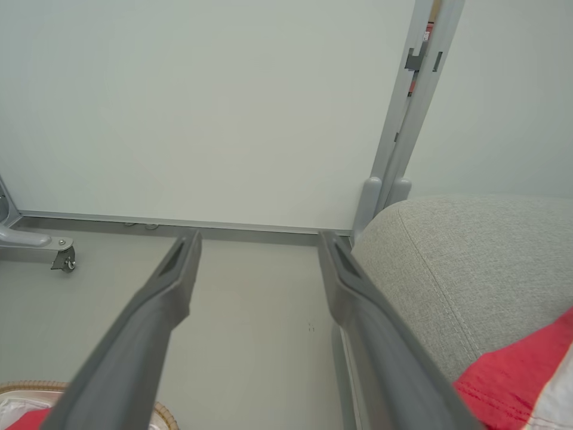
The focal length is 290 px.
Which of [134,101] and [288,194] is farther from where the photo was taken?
[288,194]

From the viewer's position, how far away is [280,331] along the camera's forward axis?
0.632m

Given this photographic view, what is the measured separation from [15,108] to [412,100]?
89.9cm

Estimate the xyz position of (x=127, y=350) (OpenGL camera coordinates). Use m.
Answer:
(-0.036, -0.031, -0.060)

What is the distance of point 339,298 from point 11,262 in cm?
101.9

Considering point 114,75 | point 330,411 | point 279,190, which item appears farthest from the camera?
point 279,190

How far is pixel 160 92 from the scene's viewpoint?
62.0 centimetres

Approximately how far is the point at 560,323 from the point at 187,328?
0.592m

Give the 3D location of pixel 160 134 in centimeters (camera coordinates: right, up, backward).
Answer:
(-29.7, 19.1, -67.1)

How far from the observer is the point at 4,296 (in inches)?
24.36

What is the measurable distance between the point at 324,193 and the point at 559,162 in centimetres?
54.0

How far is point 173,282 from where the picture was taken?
0.079m

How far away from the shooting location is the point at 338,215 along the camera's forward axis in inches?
31.84

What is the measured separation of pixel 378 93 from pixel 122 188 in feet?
2.161

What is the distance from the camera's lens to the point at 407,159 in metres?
0.726

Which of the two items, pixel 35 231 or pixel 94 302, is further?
pixel 35 231

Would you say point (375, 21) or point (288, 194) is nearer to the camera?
point (375, 21)

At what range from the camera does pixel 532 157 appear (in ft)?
2.391

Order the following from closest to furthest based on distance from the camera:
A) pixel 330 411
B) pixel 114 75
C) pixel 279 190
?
pixel 330 411 → pixel 114 75 → pixel 279 190

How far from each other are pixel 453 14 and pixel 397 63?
11.5cm

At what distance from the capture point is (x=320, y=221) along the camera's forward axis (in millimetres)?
819

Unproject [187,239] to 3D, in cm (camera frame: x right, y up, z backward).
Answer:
(-3.5, -0.8, -9.9)

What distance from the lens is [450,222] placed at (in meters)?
0.389
